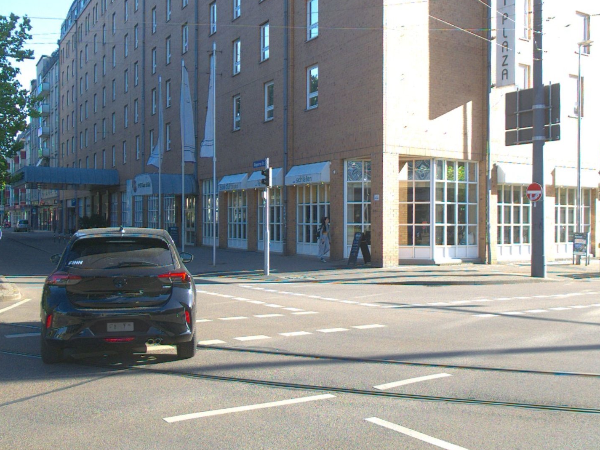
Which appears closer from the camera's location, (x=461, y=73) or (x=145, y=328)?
(x=145, y=328)

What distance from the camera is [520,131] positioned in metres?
23.7

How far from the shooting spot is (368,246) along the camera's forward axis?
26.1 meters

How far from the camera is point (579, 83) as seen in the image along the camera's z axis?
27907 mm

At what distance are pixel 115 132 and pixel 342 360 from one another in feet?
178

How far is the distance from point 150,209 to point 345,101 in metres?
27.6

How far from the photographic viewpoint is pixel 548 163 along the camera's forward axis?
1154 inches

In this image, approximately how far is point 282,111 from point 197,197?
11589 millimetres

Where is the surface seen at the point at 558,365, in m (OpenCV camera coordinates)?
(2.84, 1.47, 7.54)

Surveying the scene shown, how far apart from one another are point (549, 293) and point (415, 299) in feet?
12.6

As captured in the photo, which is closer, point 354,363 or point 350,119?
point 354,363

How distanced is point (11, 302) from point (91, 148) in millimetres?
57353

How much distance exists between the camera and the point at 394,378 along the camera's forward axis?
690 cm

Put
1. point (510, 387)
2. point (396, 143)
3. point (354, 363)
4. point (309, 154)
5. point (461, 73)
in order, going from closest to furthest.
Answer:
point (510, 387), point (354, 363), point (396, 143), point (461, 73), point (309, 154)

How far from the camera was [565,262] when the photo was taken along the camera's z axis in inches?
1093

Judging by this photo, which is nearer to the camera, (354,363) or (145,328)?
(145,328)

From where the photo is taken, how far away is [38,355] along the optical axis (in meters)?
8.28

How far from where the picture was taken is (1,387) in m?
6.65

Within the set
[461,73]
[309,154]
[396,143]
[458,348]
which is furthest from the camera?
[309,154]

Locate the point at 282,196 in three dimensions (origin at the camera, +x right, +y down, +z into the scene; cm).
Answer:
(-80, -125, 3107)

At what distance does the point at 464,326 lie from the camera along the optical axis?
1052 centimetres

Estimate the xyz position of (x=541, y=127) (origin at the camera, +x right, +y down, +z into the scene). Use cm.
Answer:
(792, -305, 2246)

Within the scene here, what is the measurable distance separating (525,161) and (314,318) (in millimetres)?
19570
